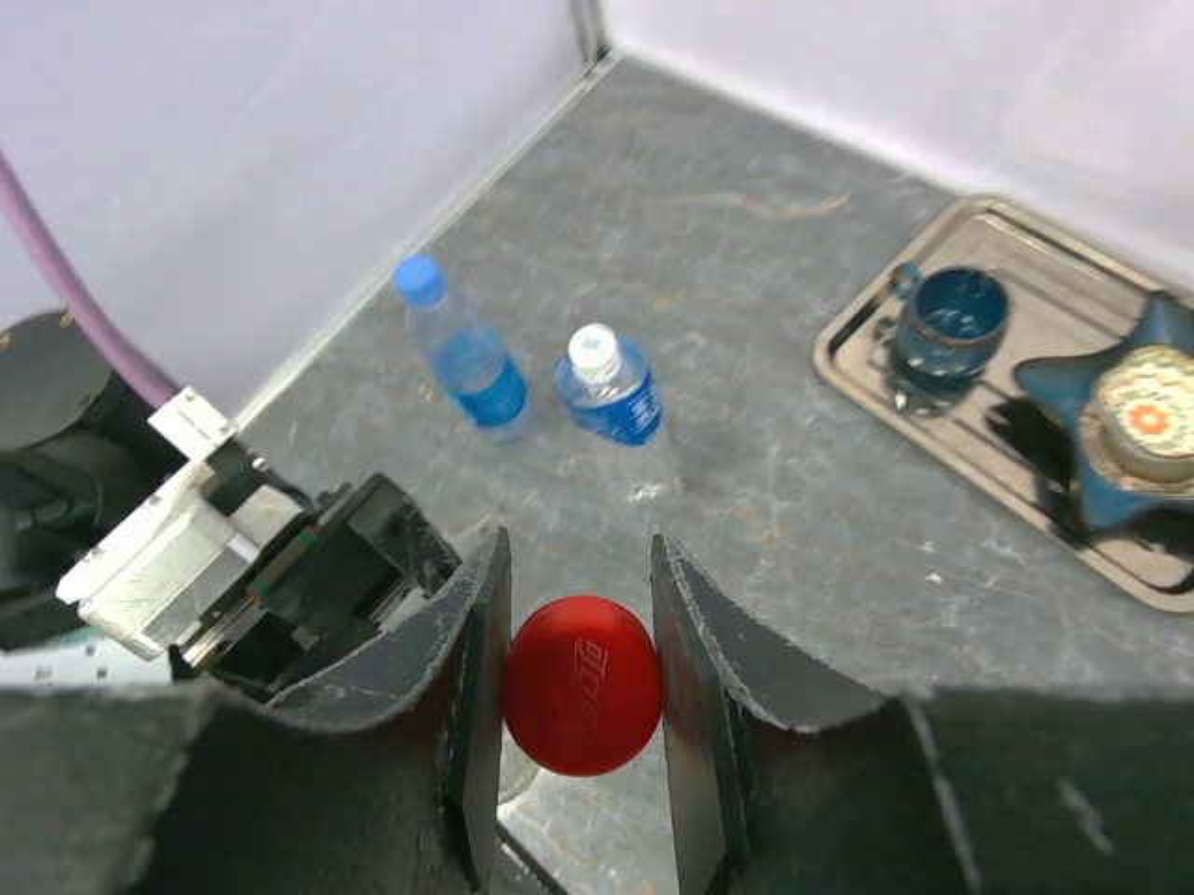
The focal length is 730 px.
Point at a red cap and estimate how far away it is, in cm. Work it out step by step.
Location: (583, 685)
Opposite edges: (583, 595), (583, 776)
Size in the image = 776 - 595 = 181 px
Physical size ≈ 3.0 cm
Distance from the camera = focal length · physical size / size in the image = 730 · 3.0 / 181 = 12.1 cm
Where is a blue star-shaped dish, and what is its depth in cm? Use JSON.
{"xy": [1109, 500], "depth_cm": 53.0}
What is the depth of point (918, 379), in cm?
62.9
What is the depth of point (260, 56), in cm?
62.8
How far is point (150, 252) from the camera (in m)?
0.647
